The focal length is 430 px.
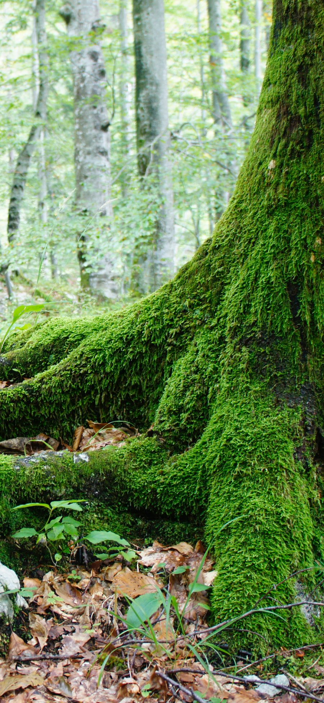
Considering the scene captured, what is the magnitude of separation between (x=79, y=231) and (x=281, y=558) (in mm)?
6063

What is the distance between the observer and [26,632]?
187 cm

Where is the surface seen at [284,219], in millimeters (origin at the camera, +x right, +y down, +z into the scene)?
(664, -718, 2340)

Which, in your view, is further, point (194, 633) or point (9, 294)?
point (9, 294)

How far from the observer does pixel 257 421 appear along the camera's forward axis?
2.21 meters

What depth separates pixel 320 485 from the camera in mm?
2170

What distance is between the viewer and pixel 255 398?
2.26m

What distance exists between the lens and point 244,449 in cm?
218

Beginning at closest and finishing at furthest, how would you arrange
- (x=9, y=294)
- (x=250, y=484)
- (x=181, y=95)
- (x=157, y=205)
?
(x=250, y=484) → (x=157, y=205) → (x=9, y=294) → (x=181, y=95)

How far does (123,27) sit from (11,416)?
24099 mm

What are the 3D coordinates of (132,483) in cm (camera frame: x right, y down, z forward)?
(-17, 74, 241)

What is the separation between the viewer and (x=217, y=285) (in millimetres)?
2635

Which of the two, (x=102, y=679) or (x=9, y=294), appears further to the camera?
(x=9, y=294)

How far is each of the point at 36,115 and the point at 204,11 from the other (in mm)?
22937

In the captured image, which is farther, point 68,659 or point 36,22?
point 36,22

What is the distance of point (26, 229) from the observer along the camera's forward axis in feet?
24.1

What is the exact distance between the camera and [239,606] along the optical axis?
184 cm

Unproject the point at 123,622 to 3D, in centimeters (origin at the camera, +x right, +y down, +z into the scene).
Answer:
(-18, 123, 196)

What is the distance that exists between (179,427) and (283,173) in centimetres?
152

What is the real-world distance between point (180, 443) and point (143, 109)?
7.70m

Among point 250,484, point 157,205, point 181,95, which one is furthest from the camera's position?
point 181,95

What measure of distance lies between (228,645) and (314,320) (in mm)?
1547

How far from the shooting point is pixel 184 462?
2383mm
